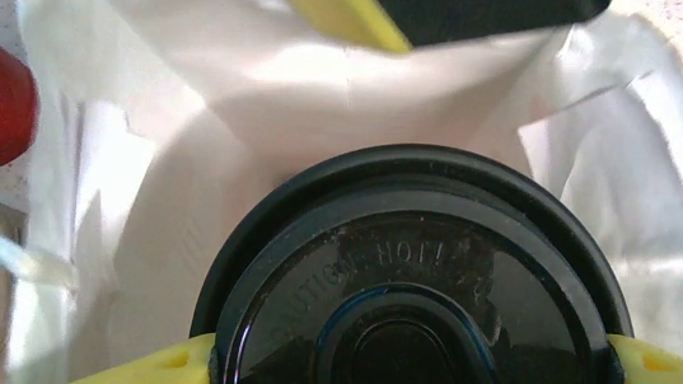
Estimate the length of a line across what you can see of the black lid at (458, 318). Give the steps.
Real size ~ 8.1 cm
Opposite edges: (196, 318), (627, 318)
Size in pixels = 627 - 196 = 431 px
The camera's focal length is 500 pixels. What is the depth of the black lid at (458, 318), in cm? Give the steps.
Distance = focal length * real size / size in pixels = 500 * 8.1 / 431 = 9.4 cm
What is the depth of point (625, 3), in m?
0.439
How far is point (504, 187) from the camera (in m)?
0.096
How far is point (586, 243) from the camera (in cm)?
9.6
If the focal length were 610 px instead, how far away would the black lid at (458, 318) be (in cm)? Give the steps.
Distance = focal length * real size / size in pixels = 610 * 8.1 / 431 = 11.5 cm
